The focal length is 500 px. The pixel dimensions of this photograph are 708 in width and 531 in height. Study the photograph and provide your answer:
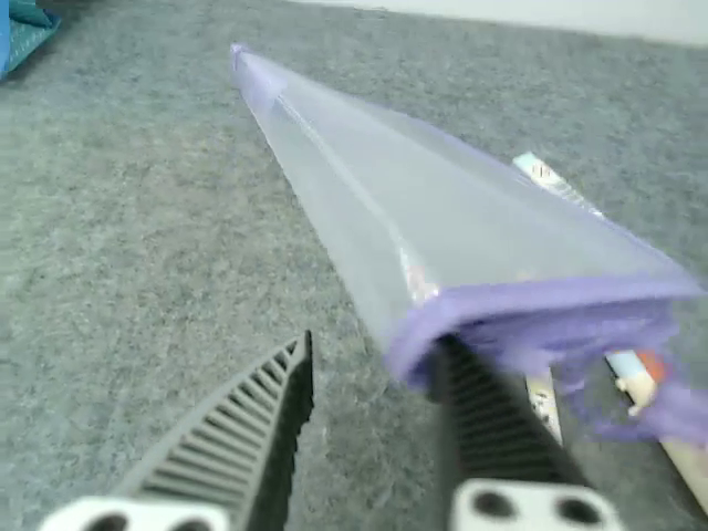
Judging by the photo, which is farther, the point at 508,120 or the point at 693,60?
the point at 693,60

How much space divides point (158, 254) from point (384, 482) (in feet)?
0.497

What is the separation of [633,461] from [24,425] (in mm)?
249

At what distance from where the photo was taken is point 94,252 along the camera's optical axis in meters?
0.248

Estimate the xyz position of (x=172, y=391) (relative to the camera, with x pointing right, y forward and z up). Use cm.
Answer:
(-7.5, 21.0, -5.3)

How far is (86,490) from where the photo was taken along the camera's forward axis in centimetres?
18.5

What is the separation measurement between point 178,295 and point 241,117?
136mm

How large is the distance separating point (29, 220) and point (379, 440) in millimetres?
206

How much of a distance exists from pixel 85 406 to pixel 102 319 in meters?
0.041

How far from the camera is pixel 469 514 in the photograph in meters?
0.072

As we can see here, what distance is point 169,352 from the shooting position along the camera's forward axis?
0.220 meters

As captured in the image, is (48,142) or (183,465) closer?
(183,465)

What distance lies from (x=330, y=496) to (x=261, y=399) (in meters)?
0.108

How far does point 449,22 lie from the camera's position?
40.8cm

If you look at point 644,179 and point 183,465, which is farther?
point 644,179

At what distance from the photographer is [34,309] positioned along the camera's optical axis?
0.743 ft

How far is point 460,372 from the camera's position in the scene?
11.1cm

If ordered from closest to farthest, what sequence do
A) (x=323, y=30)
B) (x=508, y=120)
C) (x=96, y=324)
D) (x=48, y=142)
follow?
1. (x=96, y=324)
2. (x=48, y=142)
3. (x=508, y=120)
4. (x=323, y=30)

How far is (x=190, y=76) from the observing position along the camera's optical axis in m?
0.339

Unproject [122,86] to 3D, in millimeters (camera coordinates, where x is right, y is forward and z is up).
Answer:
(-149, 327, 116)

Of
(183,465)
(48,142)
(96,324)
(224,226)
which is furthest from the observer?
(48,142)

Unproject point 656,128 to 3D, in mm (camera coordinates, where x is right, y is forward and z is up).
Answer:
(210, 346, 94)

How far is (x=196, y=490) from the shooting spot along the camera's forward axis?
0.079 meters
